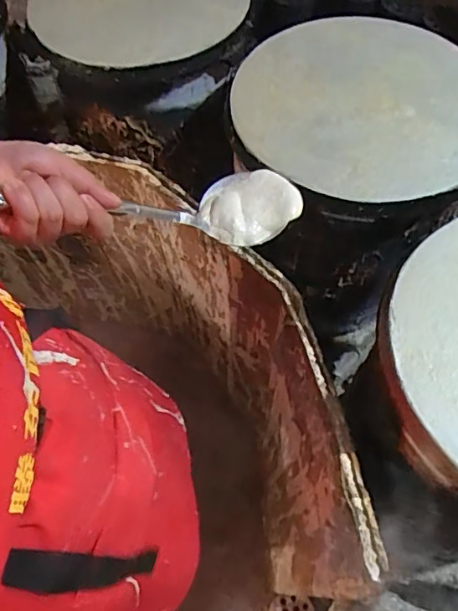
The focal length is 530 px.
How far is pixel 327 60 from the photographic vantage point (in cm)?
80.2

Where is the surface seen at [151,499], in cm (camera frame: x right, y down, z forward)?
(-9.5, 23.6, 64.8)

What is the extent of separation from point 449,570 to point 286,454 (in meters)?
0.32

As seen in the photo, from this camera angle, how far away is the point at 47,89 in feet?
5.35

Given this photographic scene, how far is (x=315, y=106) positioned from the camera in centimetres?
75.6

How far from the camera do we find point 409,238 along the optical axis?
80.2 centimetres

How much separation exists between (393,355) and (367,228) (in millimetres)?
223

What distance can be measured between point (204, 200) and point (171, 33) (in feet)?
1.39

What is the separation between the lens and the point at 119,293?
1346 millimetres

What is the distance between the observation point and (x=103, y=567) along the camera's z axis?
0.50 meters

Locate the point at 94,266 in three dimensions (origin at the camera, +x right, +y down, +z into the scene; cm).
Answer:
(-31.4, -9.1, 121.8)

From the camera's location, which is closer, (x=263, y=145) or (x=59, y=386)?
(x=59, y=386)

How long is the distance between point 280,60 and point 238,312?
41.2 centimetres

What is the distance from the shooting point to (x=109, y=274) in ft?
4.10

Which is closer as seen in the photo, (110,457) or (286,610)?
(110,457)

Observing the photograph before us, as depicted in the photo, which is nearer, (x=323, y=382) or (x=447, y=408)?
(x=447, y=408)

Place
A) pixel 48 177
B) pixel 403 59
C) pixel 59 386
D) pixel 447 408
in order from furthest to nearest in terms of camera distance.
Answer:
pixel 403 59, pixel 447 408, pixel 59 386, pixel 48 177

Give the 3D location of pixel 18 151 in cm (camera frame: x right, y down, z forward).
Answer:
(-15.8, -11.6, 38.8)

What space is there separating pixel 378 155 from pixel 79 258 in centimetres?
72.1

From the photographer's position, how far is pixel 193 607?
1.24 m

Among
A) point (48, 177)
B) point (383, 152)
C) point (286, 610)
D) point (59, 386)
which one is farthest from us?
point (286, 610)

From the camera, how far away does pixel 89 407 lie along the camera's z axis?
0.46 meters

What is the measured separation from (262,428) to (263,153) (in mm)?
798
